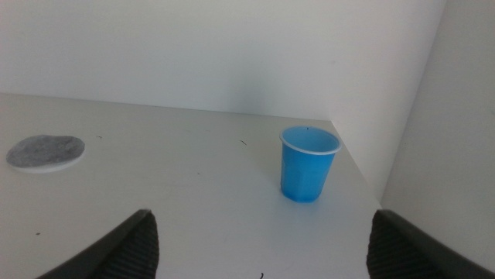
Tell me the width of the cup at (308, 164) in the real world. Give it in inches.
2.2 in.
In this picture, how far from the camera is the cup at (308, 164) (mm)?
383 mm.
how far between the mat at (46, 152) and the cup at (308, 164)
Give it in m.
0.338 m.
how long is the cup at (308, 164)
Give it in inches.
3.6 in.
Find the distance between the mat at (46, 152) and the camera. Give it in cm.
45.8 cm.
